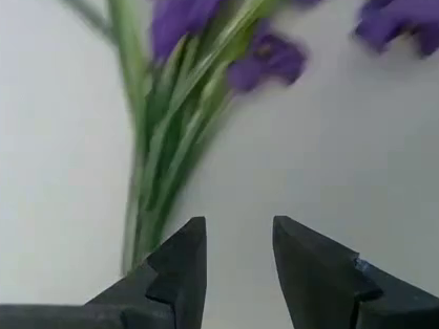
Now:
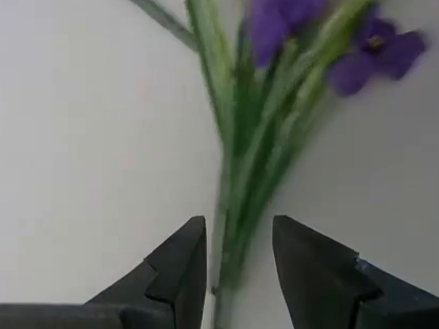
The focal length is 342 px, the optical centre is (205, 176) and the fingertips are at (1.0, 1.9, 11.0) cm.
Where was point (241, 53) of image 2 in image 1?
[152, 54]
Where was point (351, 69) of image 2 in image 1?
[244, 73]
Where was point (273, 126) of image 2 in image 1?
[180, 120]
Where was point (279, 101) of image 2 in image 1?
[184, 95]
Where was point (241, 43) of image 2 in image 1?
[152, 41]
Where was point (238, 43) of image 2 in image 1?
[150, 42]
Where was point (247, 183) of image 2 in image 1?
[157, 172]
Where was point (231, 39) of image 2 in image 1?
[144, 38]
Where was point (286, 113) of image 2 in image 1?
[192, 109]
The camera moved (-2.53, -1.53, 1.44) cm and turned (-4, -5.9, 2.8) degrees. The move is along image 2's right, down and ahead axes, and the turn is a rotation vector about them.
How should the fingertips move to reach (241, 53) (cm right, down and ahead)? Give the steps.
Same point in image 1: (152, 54)
Lens distortion: small
With the camera's turn undone = (152, 54) rotated by (4, 5.9, -2.8) degrees = (180, 30)
Disparity in x = 180 - 241 = -61 px
Pixels from centre = 180 - 205 = -25 px
Depth = (focal length * move right - pixels from centre * move ahead) / disparity = (342 * (-2.53) - (-25) * 1.44) / (-61) = (-865.26 - (-36)) / (-61) = -829.26 / (-61) = 13.6 cm
Right of the camera = (x - centre x) * depth / focal length = (241 - 205) * 13.6 / 342 = 1.4 cm
Down from the camera = (y - centre y) * depth / focal length = (53 - 176) * 13.6 / 342 = -4.9 cm
From the fingertips = (right, down, depth) - fingertips = (1.4, -4.9, 13.6) - (1.0, 1.9, 11.0) = (0.4, -6.8, 2.6) cm
If I closed now, would that point be between the fingertips? no
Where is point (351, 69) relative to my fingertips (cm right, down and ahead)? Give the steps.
Same point in image 1: (244, 73)
Lens distortion: small
With the camera's turn undone = (244, 73) rotated by (4, 5.9, -2.8) degrees = (276, 42)
Disparity in x = 276 - 351 = -75 px
Pixels from centre = 276 - 205 = 71 px
Depth = (focal length * move right - pixels from centre * move ahead) / disparity = (342 * (-2.53) - 71 * 1.44) / (-75) = (-865.26 - 102.24) / (-75) = -967.5 / (-75) = 12.9 cm
Right of the camera = (x - centre x) * depth / focal length = (351 - 205) * 12.9 / 342 = 5.5 cm
Down from the camera = (y - centre y) * depth / focal length = (69 - 176) * 12.9 / 342 = -4.0 cm
From the fingertips = (right, down, depth) - fingertips = (5.5, -4.0, 12.9) - (1.0, 1.9, 11.0) = (4.5, -5.9, 1.9) cm
If I closed now, would that point be between the fingertips? no
